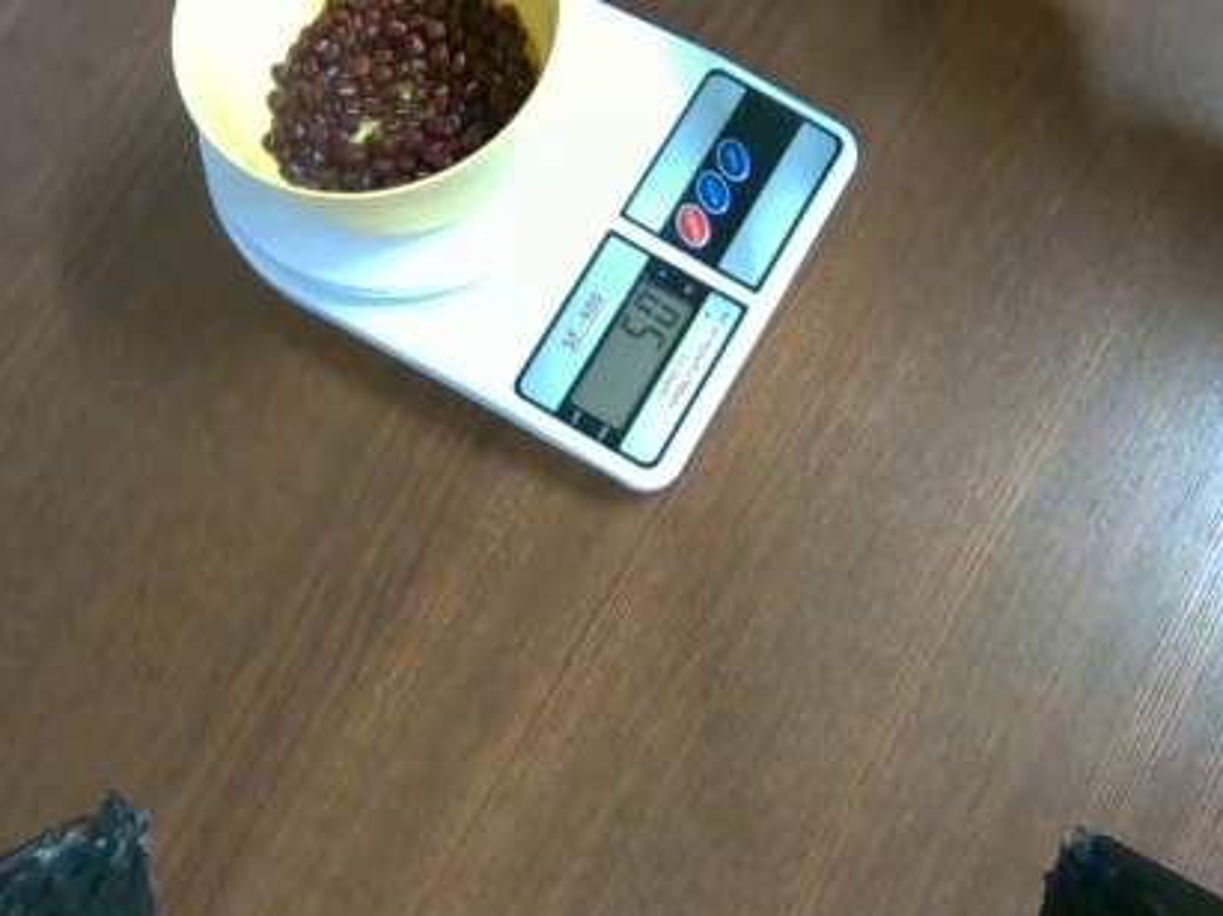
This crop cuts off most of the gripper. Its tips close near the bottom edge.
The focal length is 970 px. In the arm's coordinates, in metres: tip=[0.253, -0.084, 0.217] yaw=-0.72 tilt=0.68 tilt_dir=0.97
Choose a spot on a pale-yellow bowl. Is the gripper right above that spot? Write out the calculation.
Pale-yellow bowl: pixel (224, 78)
Spot straight below the gripper: (671, 790)
Gap right in the picture ≈ -0.139 m
Gap up in the picture ≈ 0.220 m
Picture right, in the arm's axes = (cos(yaw), sin(yaw)) = (cos(-0.72), sin(-0.72)) = (0.752, -0.659)
Picture up, in the arm's axes = (-sin(yaw), cos(yaw)) = (0.659, 0.752)
Move = gap right × picture right + gap up × picture up = -0.139 × (0.752, -0.659) + 0.220 × (0.659, 0.752) = (0.040, 0.257) m
Goal = tip + move = (0.253, -0.084) + (0.040, 0.257) = (0.293, 0.173) m
Length of the move = √(0.040² + 0.257²) = 0.260 m
Lined up (within 0.02 m)? 0.260 ≥ 0.02, so no
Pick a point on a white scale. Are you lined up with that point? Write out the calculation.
White scale: pixel (581, 307)
Spot straight below the gripper: (671, 790)
Gap right in the picture ≈ -0.029 m
Gap up in the picture ≈ 0.161 m
Picture right, in the arm's axes = (cos(yaw), sin(yaw)) = (cos(-0.72), sin(-0.72)) = (0.752, -0.659)
Picture up, in the arm's axes = (-sin(yaw), cos(yaw)) = (0.659, 0.752)
Move = gap right × picture right + gap up × picture up = -0.029 × (0.752, -0.659) + 0.161 × (0.659, 0.752) = (0.084, 0.140) m
Goal = tip + move = (0.253, -0.084) + (0.084, 0.140) = (0.337, 0.056) m
Length of the move = √(0.084² + 0.140²) = 0.163 m
Lined up (within 0.02 m)? 0.163 ≥ 0.02, so no
